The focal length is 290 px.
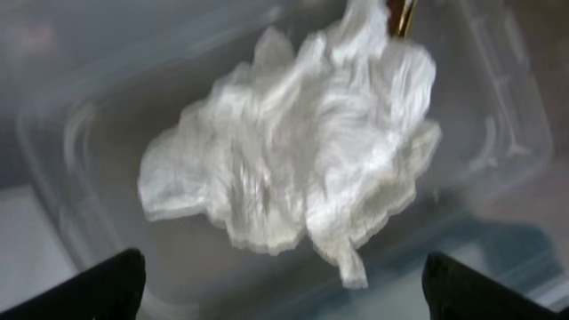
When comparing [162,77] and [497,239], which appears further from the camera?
[497,239]

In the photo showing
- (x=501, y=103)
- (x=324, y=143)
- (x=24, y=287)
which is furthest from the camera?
(x=501, y=103)

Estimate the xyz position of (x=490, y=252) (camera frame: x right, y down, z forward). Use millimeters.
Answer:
(157, 71, 216)

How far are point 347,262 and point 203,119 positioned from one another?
117mm

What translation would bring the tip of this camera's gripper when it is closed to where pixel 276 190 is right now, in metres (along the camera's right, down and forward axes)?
(-0.003, -0.017, 0.068)

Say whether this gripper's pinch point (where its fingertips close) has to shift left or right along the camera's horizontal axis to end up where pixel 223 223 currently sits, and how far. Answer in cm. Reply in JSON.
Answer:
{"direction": "left", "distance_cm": 3.9}

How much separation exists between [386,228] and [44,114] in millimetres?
237

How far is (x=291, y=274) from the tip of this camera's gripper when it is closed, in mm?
114

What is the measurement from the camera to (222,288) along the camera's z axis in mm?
195

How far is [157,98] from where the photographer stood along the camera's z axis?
0.610ft

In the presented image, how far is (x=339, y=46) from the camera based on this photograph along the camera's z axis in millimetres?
157

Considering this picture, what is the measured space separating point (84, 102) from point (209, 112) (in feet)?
0.277

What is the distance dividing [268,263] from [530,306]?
15.6 cm

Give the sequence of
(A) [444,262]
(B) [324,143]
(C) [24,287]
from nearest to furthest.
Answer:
1. (A) [444,262]
2. (B) [324,143]
3. (C) [24,287]

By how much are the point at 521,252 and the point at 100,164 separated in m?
0.310

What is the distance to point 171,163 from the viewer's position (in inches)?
6.92

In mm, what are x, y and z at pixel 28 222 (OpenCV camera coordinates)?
(-158, 40, 179)

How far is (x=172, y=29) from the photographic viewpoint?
182 millimetres

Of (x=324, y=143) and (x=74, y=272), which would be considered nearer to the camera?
(x=324, y=143)

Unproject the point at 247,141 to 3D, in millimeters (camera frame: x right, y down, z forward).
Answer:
(-20, -10, 165)

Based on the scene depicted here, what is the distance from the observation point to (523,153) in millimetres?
217

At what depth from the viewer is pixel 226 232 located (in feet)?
0.637

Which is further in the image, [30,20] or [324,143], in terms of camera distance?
[30,20]

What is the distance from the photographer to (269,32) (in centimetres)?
17.9

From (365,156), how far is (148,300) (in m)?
0.167

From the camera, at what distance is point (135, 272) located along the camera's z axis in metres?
0.090

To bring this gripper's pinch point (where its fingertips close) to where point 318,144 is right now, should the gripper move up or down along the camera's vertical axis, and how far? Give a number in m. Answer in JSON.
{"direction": "up", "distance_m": 0.043}
